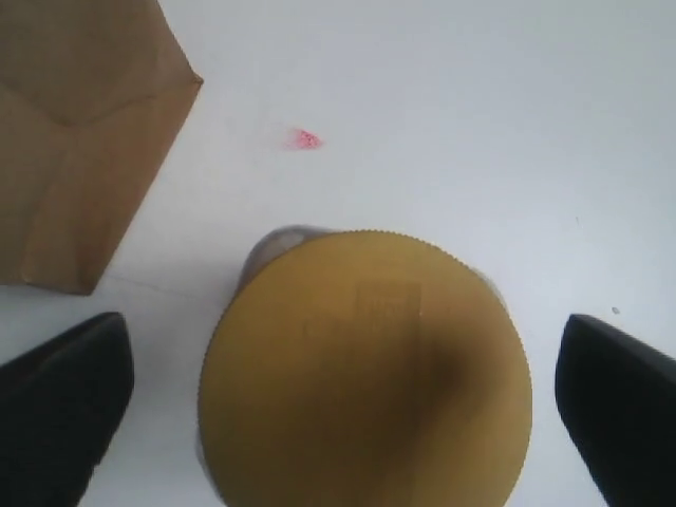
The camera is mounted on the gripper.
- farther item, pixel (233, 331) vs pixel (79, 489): pixel (233, 331)
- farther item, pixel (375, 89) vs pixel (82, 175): pixel (375, 89)
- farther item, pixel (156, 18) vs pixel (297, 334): pixel (156, 18)
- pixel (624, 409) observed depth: 3.8 inches
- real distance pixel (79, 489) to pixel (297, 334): 2.4 inches
